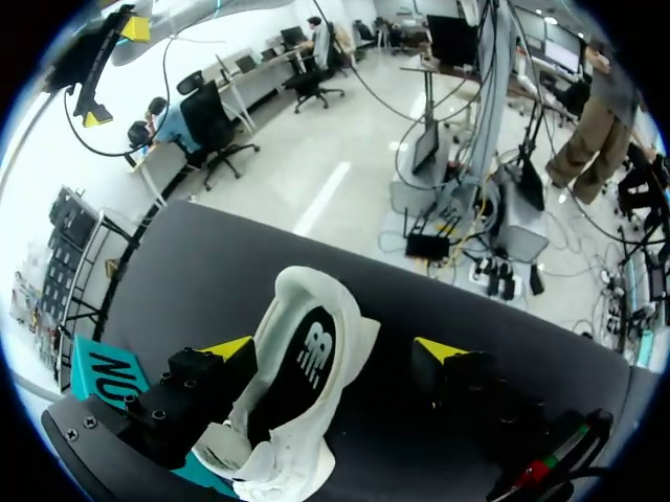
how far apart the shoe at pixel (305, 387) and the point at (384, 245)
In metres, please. 0.896 metres.
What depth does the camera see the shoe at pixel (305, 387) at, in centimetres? 18.7 centimetres.
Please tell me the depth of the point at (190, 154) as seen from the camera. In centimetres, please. 160.9 centimetres.
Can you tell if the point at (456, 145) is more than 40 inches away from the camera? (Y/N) Y.
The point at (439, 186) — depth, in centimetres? 81.2 centimetres.
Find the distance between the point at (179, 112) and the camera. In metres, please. 1.154 metres.
